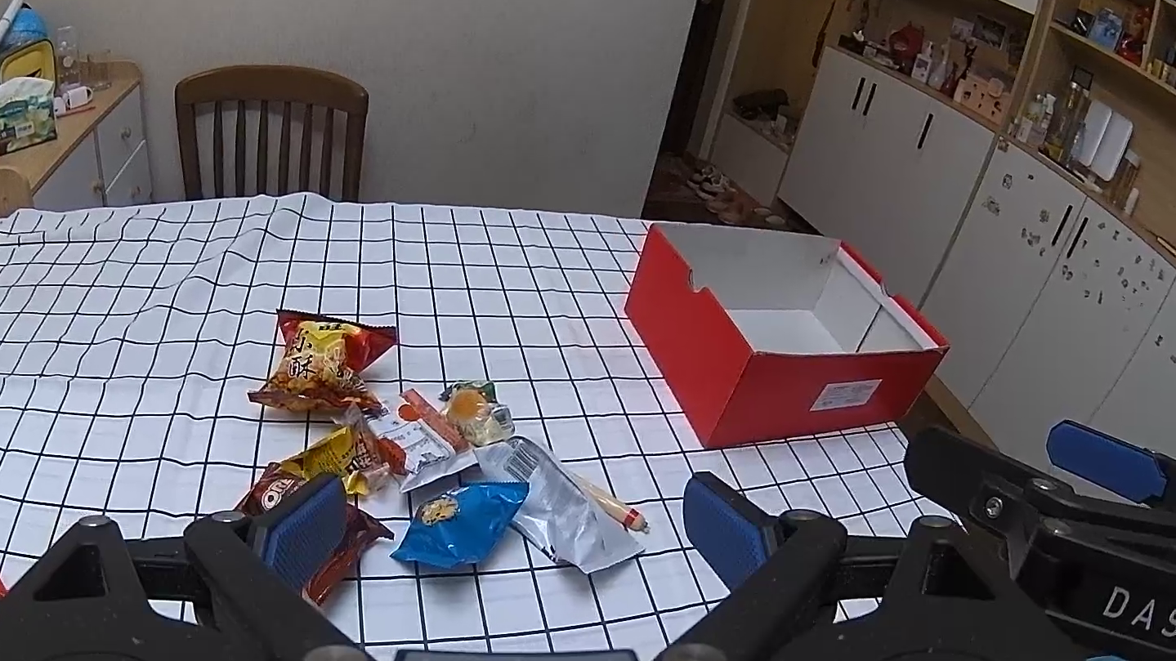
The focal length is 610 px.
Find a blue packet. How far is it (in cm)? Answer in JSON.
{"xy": [462, 518], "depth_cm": 36.7}
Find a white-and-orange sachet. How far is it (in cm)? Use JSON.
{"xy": [425, 440], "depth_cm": 43.2}
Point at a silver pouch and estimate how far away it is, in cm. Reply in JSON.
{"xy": [572, 510], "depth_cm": 40.1}
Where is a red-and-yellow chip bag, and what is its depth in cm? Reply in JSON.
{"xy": [323, 363], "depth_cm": 43.6}
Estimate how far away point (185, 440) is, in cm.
41.9
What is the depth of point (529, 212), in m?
0.809
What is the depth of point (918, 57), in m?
2.062
